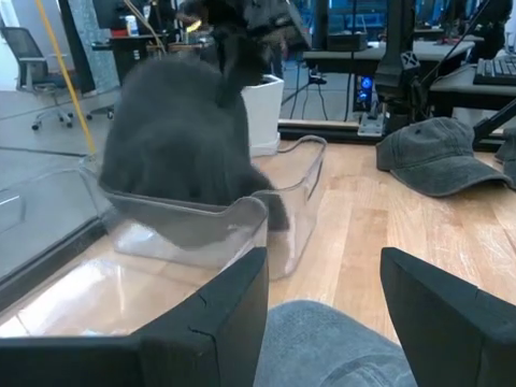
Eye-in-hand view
(1) How much do the fingers need to go left or right to get in line with the hat at (184,134), in mm?
Solution: 115 millimeters left
(2) The hat at (184,134) — how far ahead of the fingertips along the approach axis, in mm?
Solution: 248 millimeters
